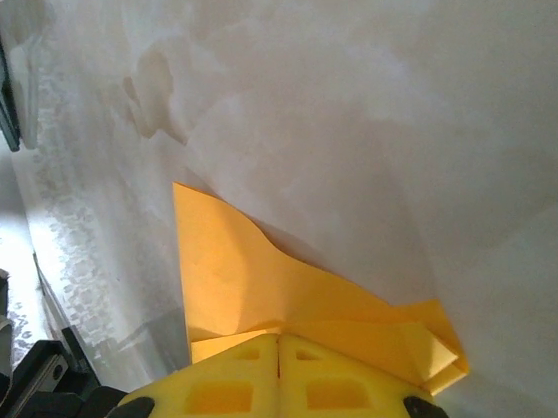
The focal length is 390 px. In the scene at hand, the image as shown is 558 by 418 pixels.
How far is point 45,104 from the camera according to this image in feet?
0.854

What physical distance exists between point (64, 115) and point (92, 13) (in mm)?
96

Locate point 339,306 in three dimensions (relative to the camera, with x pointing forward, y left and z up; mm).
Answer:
(78, -12, -19)

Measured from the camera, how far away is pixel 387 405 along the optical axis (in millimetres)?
61

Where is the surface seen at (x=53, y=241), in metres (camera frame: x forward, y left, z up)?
(0.400, 0.232, -0.033)

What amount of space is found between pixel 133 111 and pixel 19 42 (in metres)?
0.212

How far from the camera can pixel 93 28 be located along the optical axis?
0.491 ft

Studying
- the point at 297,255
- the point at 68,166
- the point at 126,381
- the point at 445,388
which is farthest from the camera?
the point at 126,381

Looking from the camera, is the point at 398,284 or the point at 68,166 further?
the point at 68,166

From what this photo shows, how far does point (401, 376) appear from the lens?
0.070 meters

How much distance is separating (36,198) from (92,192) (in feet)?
0.871

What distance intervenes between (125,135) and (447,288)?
5.17 inches

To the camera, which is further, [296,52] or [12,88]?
[12,88]

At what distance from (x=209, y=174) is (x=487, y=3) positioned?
0.076 m

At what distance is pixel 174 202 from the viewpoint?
124mm

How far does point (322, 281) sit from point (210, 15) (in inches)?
2.51

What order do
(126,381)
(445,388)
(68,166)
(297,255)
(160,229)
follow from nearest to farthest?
(445,388) < (297,255) < (160,229) < (68,166) < (126,381)

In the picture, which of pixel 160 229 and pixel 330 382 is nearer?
pixel 330 382

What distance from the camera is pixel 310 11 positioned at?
0.066 m

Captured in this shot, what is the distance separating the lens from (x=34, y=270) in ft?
2.120

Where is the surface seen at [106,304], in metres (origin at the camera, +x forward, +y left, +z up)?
(0.264, 0.117, -0.065)

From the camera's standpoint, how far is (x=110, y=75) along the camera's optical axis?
148 millimetres

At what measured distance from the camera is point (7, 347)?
0.120 metres
